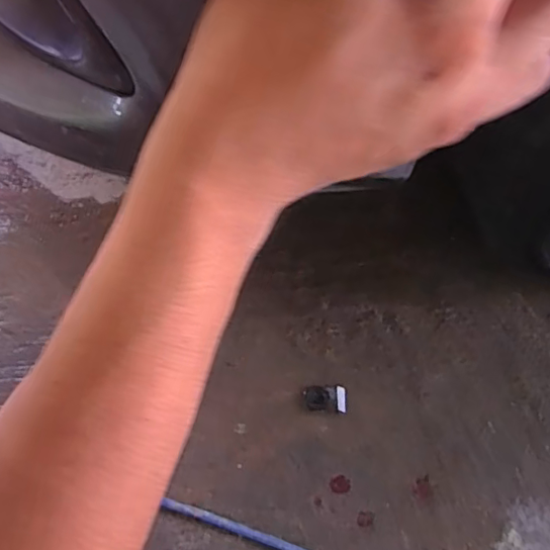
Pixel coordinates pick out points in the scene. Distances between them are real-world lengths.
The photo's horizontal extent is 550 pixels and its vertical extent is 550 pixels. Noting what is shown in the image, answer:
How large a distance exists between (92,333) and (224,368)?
42.1 centimetres

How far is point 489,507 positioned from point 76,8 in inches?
21.41

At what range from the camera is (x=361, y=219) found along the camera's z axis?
2.236 feet

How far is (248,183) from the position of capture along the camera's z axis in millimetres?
177

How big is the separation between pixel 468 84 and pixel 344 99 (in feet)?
0.12

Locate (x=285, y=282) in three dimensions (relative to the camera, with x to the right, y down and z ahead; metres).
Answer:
(0.011, 0.010, 0.634)

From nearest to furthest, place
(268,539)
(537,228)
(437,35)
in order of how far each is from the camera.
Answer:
(437,35) → (537,228) → (268,539)

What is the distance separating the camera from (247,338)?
0.60 metres

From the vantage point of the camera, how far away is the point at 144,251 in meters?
0.17

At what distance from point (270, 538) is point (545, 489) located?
0.906ft

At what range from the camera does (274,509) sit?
54.1cm

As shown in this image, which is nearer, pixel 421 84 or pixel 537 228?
pixel 421 84

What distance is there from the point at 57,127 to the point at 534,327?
51.7 cm

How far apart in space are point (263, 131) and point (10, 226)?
1.846 feet

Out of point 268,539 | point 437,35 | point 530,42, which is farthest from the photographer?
point 268,539

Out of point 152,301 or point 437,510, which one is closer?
point 152,301

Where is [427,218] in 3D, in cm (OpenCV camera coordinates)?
(17.4, -6.3, 67.4)

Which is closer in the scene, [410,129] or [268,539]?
[410,129]

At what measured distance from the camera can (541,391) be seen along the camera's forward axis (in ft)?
1.99

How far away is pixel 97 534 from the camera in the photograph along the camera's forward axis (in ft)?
0.58

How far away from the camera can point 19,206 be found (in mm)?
654

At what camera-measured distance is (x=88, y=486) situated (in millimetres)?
176

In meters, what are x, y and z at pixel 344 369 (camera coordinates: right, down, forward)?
(0.072, 0.101, 0.601)
